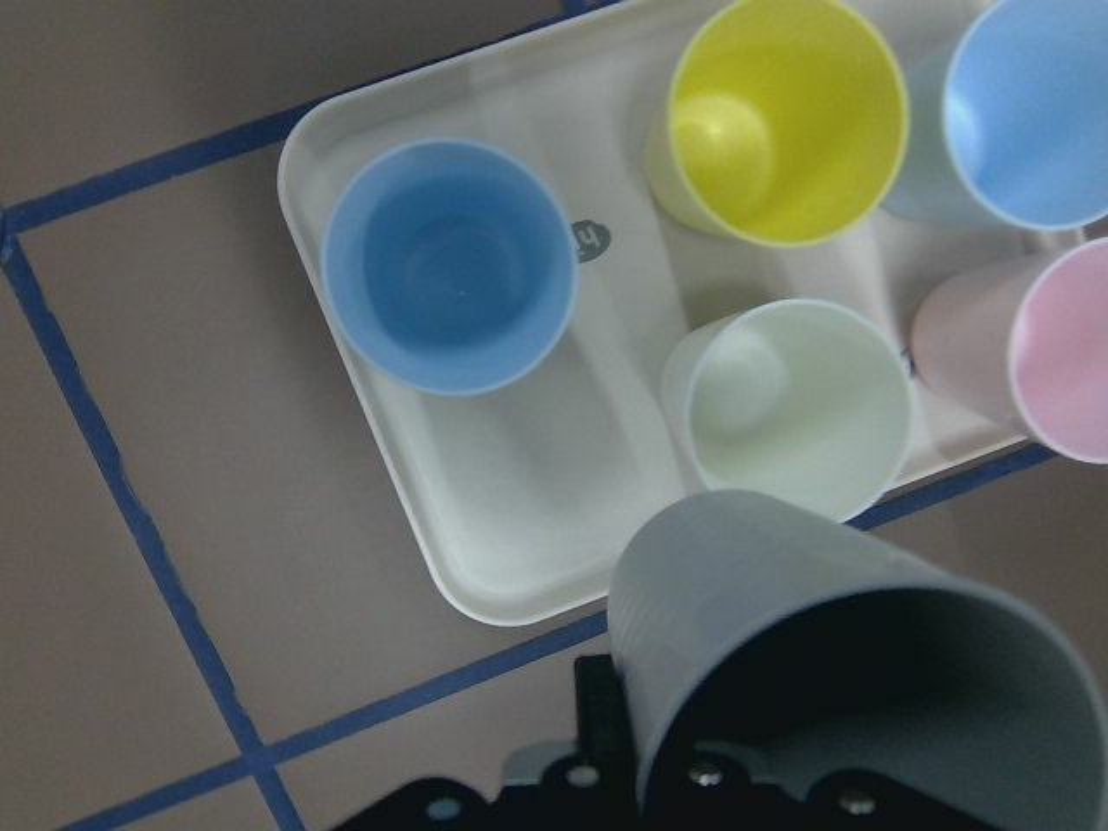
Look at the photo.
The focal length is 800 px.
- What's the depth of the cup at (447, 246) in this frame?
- About 290 millimetres.
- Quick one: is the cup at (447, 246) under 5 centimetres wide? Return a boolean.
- False
